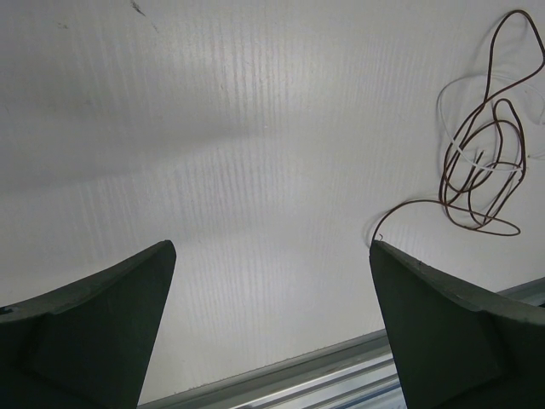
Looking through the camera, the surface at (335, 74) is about 206mm away.
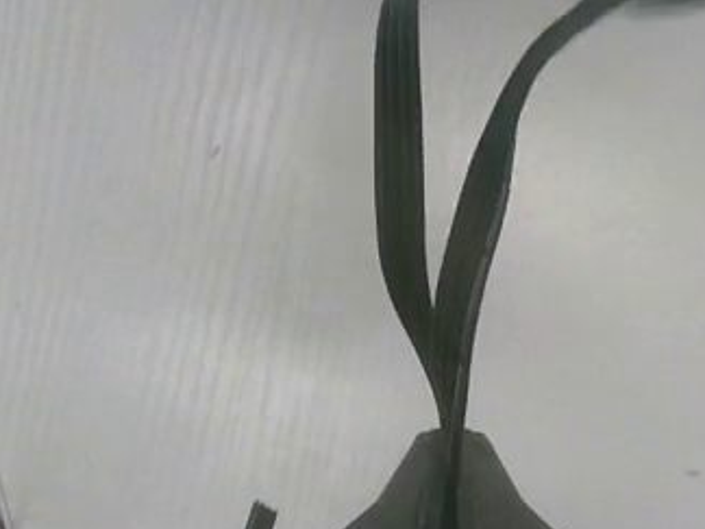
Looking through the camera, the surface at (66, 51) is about 292mm away.
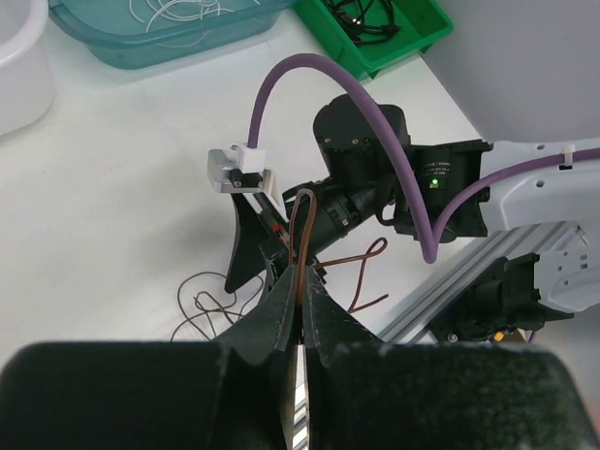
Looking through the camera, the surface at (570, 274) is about 419mm away.
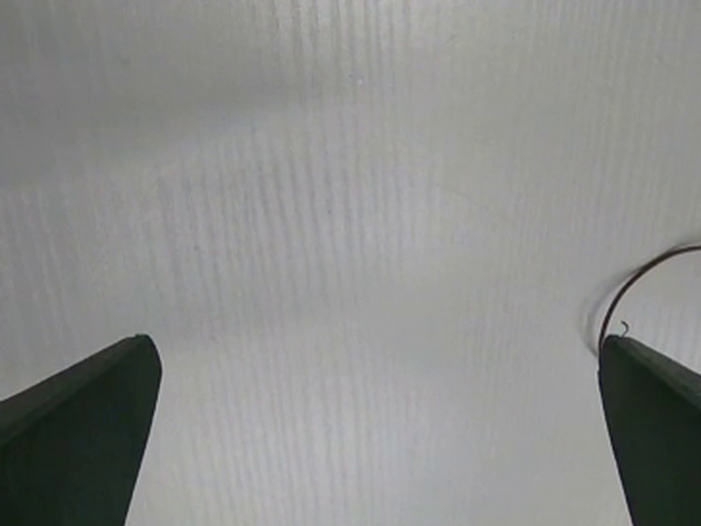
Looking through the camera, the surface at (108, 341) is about 215mm away.
